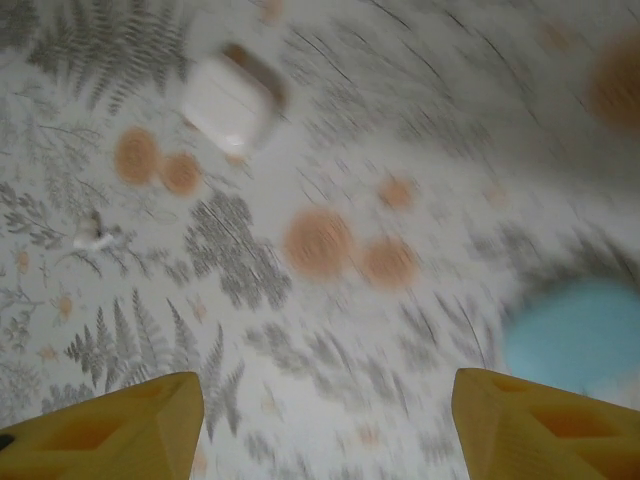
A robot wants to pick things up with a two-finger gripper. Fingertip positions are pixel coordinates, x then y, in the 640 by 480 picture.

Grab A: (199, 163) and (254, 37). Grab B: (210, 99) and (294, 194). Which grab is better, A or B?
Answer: A

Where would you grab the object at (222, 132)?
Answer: [[203, 151], [266, 63]]

